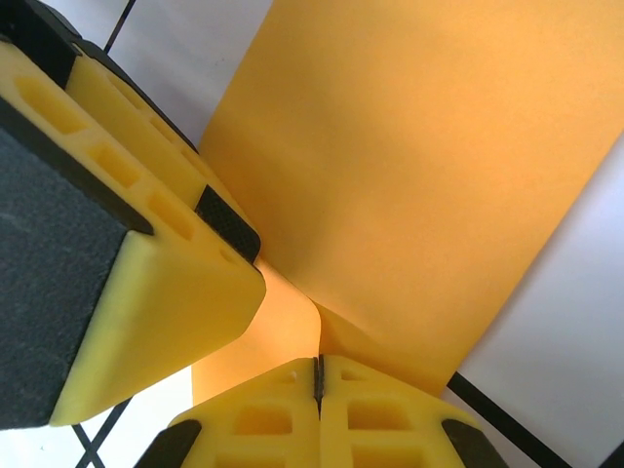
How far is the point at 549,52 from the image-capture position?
83 mm

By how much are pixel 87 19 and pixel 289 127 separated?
0.119 meters

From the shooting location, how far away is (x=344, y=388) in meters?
0.074

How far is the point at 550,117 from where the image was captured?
3.20 inches

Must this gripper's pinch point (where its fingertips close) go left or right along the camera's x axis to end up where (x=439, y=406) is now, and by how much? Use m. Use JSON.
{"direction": "right", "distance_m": 0.020}

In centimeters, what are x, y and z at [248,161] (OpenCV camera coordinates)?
(-1.9, -2.3, 11.5)

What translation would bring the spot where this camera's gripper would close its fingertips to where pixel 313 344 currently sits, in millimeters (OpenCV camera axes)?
(-2, -7, 6)

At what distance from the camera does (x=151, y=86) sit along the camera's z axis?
0.453ft

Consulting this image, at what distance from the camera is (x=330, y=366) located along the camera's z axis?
84 millimetres

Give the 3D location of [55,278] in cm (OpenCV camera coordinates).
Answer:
(-3.4, 0.5, 5.1)

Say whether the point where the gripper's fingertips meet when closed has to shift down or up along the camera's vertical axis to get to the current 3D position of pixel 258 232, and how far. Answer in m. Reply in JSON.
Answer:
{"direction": "up", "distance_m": 0.036}

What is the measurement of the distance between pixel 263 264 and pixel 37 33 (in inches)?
2.89

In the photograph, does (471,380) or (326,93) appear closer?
(471,380)

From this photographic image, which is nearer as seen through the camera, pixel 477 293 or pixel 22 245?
pixel 22 245

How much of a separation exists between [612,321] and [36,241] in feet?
0.317

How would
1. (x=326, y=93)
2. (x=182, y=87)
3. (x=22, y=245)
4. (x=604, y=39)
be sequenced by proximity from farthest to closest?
(x=182, y=87)
(x=326, y=93)
(x=604, y=39)
(x=22, y=245)

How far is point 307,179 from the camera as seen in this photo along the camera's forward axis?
105 mm

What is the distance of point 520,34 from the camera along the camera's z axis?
86 millimetres

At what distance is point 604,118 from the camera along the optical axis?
77 mm

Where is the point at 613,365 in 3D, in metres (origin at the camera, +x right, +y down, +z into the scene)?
(0.057, 0.024, 0.072)

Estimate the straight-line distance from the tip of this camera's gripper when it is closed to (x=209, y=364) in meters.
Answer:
0.037

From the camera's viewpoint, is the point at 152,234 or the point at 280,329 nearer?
the point at 152,234

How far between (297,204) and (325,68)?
0.039 meters

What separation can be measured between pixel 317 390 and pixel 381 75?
7.8 cm

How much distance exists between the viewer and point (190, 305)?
0.215 feet

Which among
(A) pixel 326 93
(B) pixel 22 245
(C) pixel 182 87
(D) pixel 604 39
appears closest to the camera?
(B) pixel 22 245
